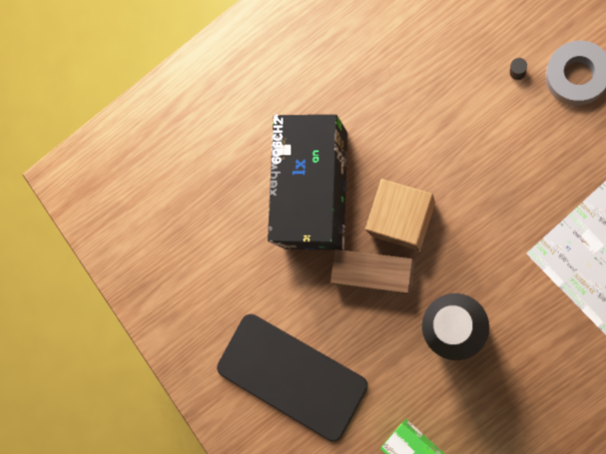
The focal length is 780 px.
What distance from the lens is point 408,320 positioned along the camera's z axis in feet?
2.75

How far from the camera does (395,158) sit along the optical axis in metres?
0.87

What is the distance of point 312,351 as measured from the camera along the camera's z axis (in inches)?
33.35

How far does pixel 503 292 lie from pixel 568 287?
0.219 ft

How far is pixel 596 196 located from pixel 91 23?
120.6 cm

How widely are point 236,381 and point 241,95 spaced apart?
329mm

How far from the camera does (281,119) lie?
2.695 feet

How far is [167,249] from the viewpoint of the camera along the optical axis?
35.75 inches

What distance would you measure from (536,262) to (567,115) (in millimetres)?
164

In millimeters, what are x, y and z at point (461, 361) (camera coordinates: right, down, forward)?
(168, 143, 820)

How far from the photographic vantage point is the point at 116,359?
155.0 centimetres

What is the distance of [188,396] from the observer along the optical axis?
0.88m

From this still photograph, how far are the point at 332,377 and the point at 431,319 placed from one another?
0.20 metres

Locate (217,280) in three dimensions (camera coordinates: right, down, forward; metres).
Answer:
(-0.097, 0.061, 0.890)

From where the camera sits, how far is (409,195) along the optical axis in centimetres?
80.0

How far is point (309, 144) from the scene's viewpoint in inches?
31.92

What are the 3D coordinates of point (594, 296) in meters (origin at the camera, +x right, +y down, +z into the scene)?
(0.303, 0.073, 0.800)
